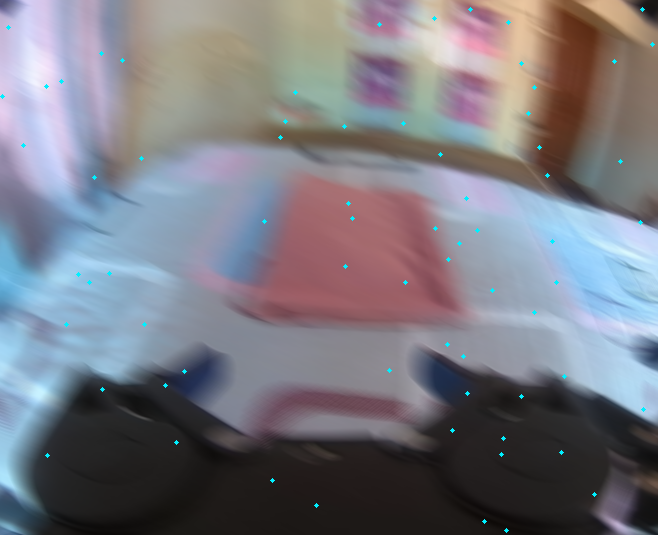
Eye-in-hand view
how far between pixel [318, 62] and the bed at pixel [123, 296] 2447 mm
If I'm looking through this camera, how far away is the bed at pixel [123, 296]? 378 mm
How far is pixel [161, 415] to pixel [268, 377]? 248 mm
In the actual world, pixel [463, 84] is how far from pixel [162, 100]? 2277 mm
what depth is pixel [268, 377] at 308 mm
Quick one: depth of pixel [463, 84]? 1969 mm
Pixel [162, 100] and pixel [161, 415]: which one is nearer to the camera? Pixel [161, 415]
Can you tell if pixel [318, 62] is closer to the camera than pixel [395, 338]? No
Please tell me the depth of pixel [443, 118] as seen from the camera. 2207 mm
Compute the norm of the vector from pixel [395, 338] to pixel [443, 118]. 2515 mm
